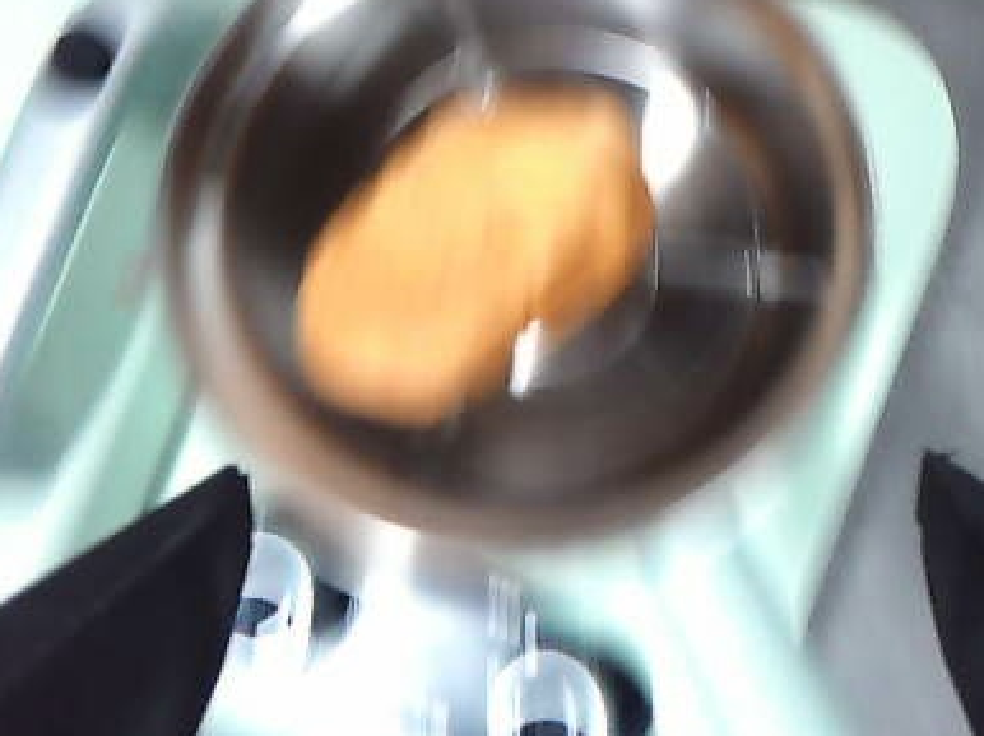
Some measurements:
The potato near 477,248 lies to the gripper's left.
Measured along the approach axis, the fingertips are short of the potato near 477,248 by 12.0 centimetres.
